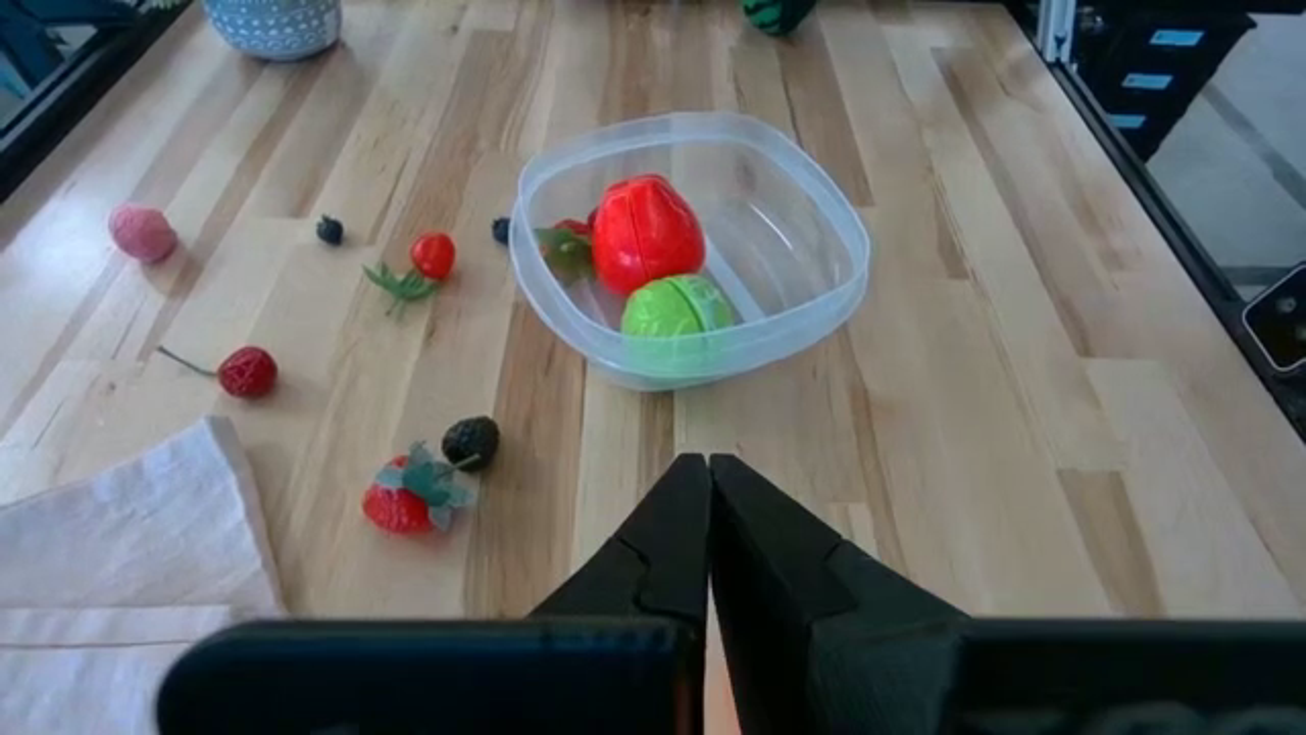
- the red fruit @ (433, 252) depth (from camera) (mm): 363
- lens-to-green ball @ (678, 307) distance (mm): 302
